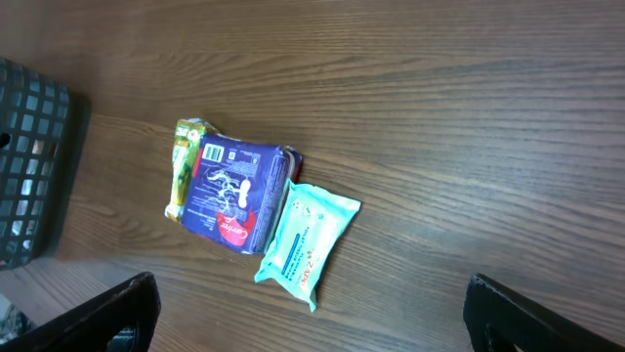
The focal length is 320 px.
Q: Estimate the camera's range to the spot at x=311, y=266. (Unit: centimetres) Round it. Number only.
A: 34
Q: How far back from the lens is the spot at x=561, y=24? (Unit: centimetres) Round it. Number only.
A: 28
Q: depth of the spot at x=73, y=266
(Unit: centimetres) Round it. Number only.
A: 58
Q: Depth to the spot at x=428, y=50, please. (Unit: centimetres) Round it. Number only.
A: 34
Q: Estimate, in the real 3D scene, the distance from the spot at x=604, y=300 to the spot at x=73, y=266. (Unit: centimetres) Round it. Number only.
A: 75
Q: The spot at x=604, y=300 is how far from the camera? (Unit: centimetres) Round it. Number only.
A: 25
